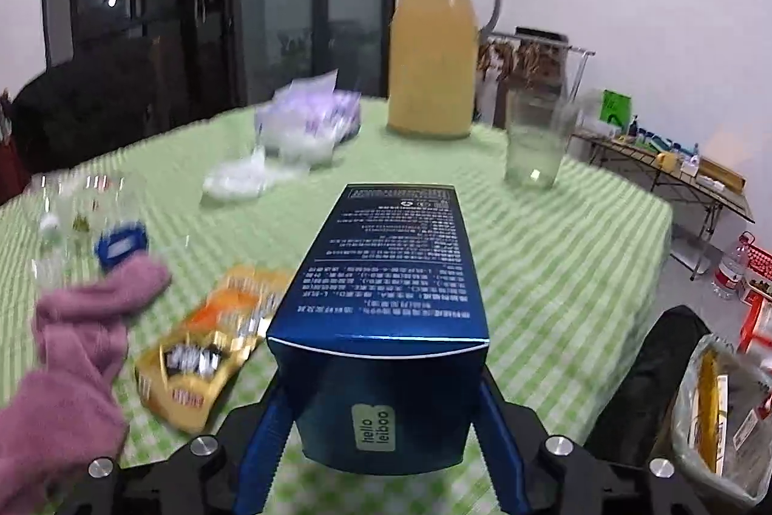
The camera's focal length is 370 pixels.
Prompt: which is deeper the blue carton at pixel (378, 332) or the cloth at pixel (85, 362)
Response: The cloth is further.

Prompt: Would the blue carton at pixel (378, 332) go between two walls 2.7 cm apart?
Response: Nope

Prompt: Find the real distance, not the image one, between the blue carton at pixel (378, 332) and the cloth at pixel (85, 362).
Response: Roughly 17.0 cm.

